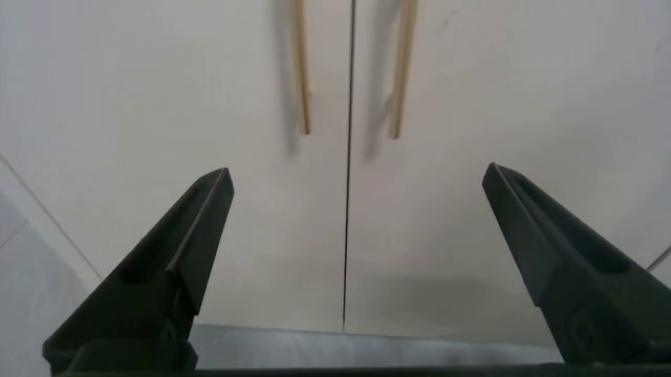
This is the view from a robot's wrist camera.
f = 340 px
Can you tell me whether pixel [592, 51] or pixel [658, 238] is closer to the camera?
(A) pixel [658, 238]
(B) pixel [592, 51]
(B) pixel [592, 51]
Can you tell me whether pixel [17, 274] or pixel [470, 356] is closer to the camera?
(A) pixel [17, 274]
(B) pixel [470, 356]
(A) pixel [17, 274]
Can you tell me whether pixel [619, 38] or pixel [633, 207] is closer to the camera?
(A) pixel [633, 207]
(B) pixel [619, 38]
(B) pixel [619, 38]
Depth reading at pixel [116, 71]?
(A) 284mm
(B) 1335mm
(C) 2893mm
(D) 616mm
(A) 284mm
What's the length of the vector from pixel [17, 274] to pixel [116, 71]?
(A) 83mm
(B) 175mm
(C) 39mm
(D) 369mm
(D) 369mm
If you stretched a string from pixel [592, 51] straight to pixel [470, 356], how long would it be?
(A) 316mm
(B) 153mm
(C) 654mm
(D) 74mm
(C) 654mm
